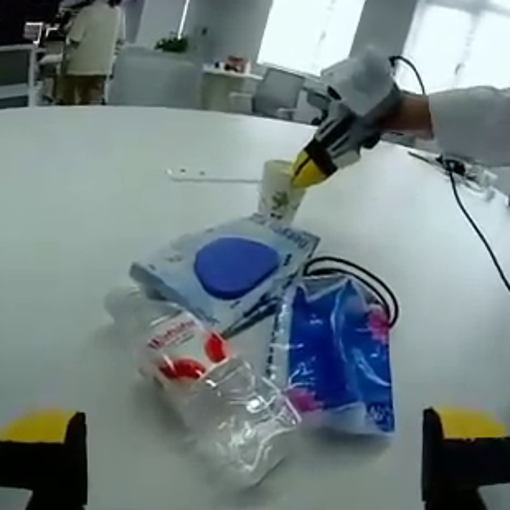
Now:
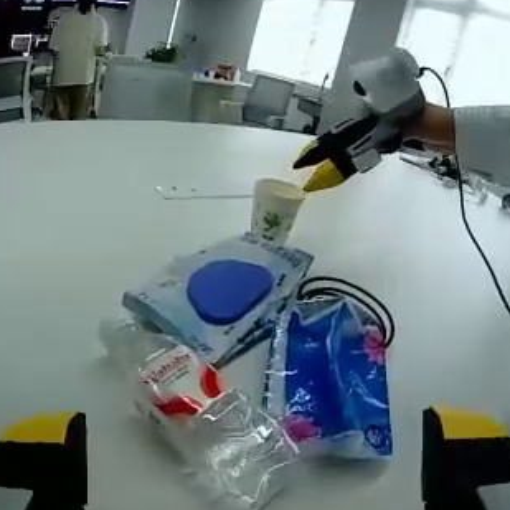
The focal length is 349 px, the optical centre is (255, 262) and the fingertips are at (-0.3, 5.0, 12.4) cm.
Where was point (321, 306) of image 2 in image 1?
[326, 283]
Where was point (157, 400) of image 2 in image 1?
[161, 363]
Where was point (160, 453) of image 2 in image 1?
[163, 419]
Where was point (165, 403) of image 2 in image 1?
[169, 367]
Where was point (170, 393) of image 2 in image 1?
[175, 357]
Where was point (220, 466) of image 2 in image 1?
[222, 433]
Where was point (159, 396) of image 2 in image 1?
[163, 360]
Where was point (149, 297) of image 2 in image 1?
[156, 269]
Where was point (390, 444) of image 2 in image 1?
[392, 421]
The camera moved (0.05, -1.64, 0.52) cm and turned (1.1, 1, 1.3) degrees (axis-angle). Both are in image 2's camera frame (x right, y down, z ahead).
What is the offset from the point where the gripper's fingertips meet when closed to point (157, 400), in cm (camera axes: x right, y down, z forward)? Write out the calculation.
Same point in image 1: (161, 363)
Lens distortion: too large to triangulate
Depth by eye ≈ 19.7 cm
Right of the camera ≈ -6.1 cm
Down from the camera ≈ 8.5 cm
From the fingertips = (right, down, depth) - fingertips = (-6.1, 8.5, 19.7) - (-0.3, 5.0, 12.4) = (-5.8, 3.5, 7.3) cm
Would the fingertips close on that exact spot? no
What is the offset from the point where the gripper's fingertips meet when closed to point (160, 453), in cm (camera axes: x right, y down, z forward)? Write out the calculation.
Same point in image 1: (163, 419)
Lens distortion: too large to triangulate
Depth by eye ≈ 20.9 cm
Right of the camera ≈ -6.6 cm
Down from the camera ≈ 13.2 cm
From the fingertips = (right, down, depth) - fingertips = (-6.6, 13.2, 20.9) - (-0.3, 5.0, 12.4) = (-6.3, 8.2, 8.5) cm
Would the fingertips close on that exact spot? no
